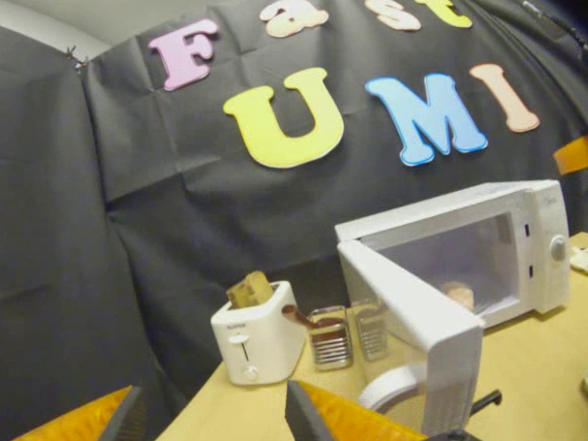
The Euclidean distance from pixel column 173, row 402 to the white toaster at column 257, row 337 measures 68 centimetres.
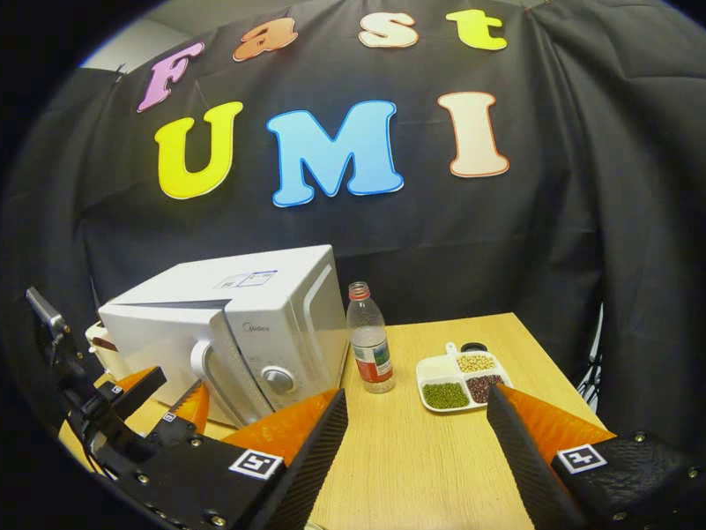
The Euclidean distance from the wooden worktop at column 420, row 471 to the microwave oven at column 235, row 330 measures 35 centimetres.
